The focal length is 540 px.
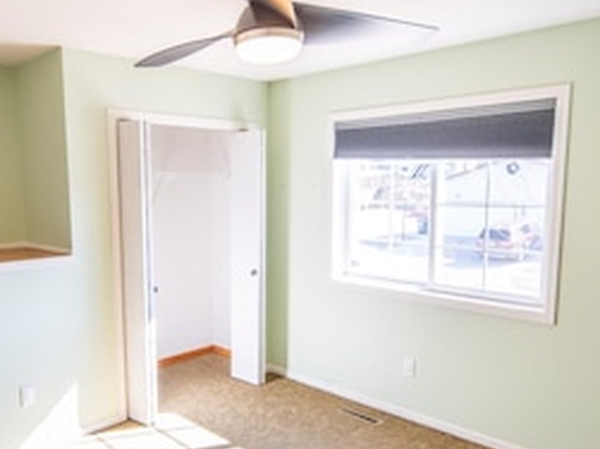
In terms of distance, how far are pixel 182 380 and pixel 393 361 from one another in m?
1.76

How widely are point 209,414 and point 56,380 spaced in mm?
1085

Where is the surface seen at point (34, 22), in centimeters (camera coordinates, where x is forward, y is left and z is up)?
(266, 135, 100)

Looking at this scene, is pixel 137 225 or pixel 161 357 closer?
pixel 137 225

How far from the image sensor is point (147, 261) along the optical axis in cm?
340

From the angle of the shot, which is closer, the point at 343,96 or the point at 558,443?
the point at 558,443

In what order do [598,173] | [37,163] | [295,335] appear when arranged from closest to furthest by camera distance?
[598,173] → [37,163] → [295,335]

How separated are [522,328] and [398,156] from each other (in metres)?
1.31

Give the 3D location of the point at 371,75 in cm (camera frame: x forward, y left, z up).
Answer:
(378, -45, 99)

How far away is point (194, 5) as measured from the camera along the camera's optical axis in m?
2.51

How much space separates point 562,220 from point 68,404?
311cm

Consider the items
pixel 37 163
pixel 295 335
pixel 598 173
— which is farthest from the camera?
pixel 295 335

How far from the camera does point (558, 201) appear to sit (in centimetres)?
304

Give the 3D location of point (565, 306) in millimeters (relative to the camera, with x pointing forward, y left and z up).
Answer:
(3054, -1404, -460)

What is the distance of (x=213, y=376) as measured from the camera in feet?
14.8

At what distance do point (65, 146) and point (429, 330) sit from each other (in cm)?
258

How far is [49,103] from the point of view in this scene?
3.32 m

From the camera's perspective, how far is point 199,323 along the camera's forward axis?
16.8ft

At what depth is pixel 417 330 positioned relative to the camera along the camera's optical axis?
12.0 feet

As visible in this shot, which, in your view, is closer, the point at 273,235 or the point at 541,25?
the point at 541,25

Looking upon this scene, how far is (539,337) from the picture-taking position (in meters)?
3.15

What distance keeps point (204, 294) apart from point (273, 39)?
3.71 metres

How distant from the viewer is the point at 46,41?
3025 millimetres
